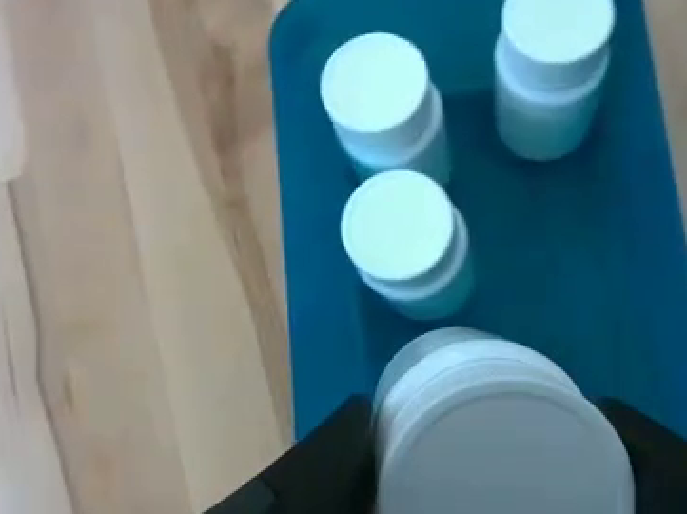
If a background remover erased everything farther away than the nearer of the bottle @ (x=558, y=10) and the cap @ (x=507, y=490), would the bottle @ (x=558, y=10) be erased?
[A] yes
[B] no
A
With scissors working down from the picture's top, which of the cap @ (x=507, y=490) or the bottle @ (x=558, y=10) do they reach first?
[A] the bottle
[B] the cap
A
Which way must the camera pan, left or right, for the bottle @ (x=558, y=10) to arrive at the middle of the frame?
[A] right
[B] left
A
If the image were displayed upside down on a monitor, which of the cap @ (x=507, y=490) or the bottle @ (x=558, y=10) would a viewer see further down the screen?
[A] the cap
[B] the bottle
B
